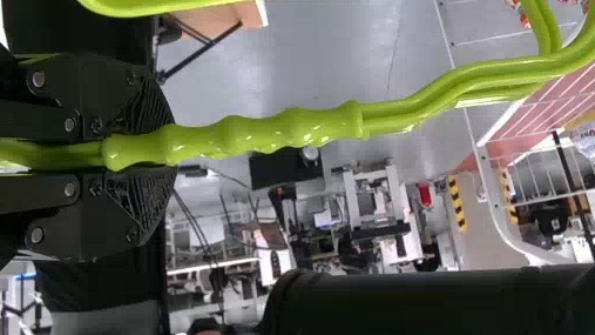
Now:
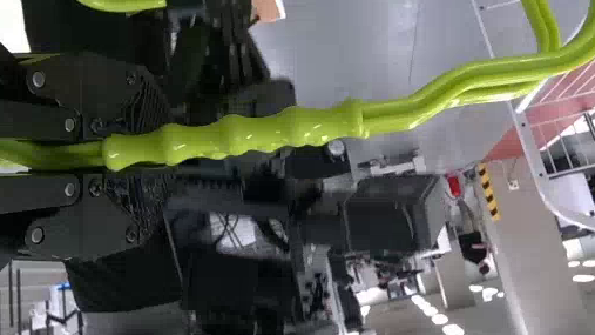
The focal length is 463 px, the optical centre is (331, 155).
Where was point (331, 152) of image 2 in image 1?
[305, 156]
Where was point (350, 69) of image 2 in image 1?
[329, 78]
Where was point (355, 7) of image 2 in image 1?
[336, 19]
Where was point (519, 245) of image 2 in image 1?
[484, 256]
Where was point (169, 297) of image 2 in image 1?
[138, 298]
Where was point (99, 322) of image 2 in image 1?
[65, 322]
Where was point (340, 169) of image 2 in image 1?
[313, 174]
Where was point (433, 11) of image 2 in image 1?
[413, 28]
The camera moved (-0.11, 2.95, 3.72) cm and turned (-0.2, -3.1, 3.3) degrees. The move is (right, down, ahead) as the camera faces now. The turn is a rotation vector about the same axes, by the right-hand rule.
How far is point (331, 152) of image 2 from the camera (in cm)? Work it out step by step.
Match in image 1: (305, 156)
Lens distortion: small
With the camera's turn undone = (305, 156) rotated by (0.2, 3.1, -3.3) degrees = (330, 155)
Disparity in y = 155 - 152 = 3 px, too small to triangulate
Depth by eye ≈ 349.3 cm
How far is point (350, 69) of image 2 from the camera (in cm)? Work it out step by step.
Match in image 1: (329, 78)
Lens distortion: small
With the camera's turn undone = (329, 78) rotated by (0.2, 3.1, -3.3) degrees = (350, 76)
Disparity in y = 76 - 69 = 7 px, too small to triangulate
Depth by eye ≈ 258.2 cm
